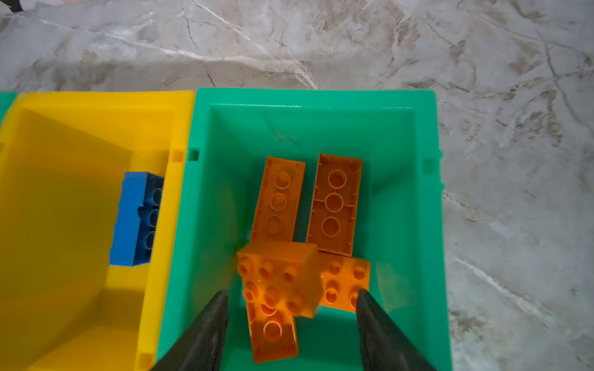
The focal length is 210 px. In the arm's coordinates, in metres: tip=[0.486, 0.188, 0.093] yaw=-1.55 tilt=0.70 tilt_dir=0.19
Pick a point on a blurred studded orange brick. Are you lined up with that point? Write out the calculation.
Blurred studded orange brick: at (278, 275)
Going straight down, the gripper lands at: (297, 294)
Gap right in the picture ≈ -0.010 m
Gap up in the picture ≈ 0.008 m
Picture right, in the arm's axes = (cos(yaw), sin(yaw)) = (cos(-1.55), sin(-1.55)) = (0.021, -1.000)
Picture up, in the arm's axes = (-sin(yaw), cos(yaw)) = (1.000, 0.021)
Move = gap right × picture right + gap up × picture up = -0.010 × (0.021, -1.000) + 0.008 × (1.000, 0.021) = (0.008, 0.010) m
Goal = tip + move = (0.486, 0.188) + (0.008, 0.010) = (0.494, 0.198) m
Length of the move = √(0.008² + 0.010²) = 0.013 m
Lined up (within 0.02 m)? 0.013 < 0.02, so yes
